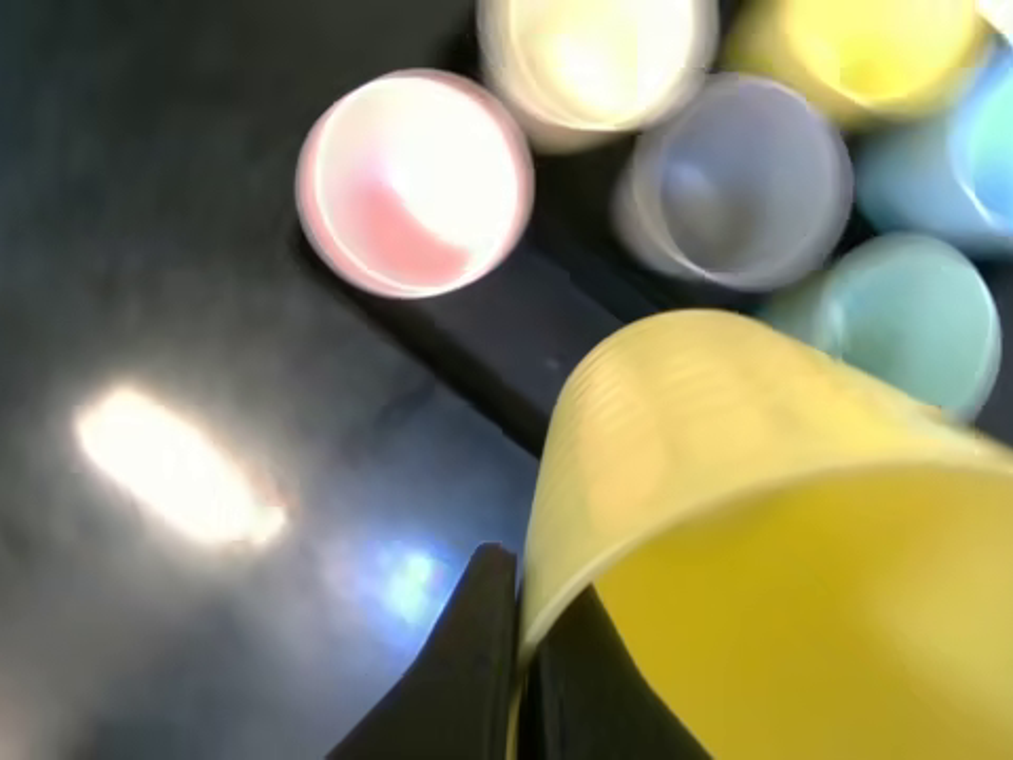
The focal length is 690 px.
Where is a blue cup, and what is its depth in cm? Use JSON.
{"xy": [1001, 178], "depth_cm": 27.5}
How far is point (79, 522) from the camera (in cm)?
30.9
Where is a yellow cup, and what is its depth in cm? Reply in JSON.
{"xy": [874, 55], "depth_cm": 26.0}
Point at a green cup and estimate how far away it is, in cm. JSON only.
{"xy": [893, 309], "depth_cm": 26.5}
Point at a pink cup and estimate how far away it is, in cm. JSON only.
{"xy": [414, 182], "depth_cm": 26.0}
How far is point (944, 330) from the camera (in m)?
0.269
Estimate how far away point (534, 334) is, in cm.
33.4
